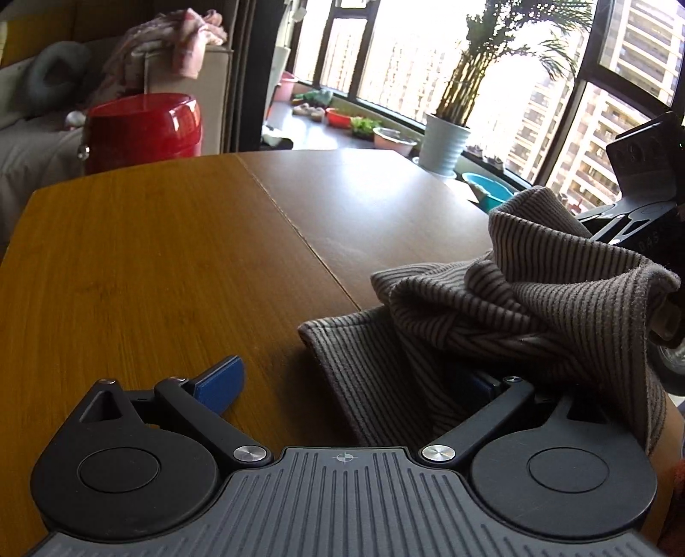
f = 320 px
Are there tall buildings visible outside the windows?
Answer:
Yes, tall buildings can be seen through the windows.
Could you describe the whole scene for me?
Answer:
A dark gripper reaches over a brown wooden table, with a bunched-up striped cloth on the right. Behind the table are a shiny red drum-shaped stool and a sofa with things piled on it. Large windows on the right look out on tall buildings, with a tall plant in a white pot and several basins beside them.
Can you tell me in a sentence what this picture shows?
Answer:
A gripper is at a wooden table with a striped, ribbed cloth on it, in a room with large windows and plants.
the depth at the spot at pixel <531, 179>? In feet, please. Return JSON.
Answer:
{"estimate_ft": 5.8}
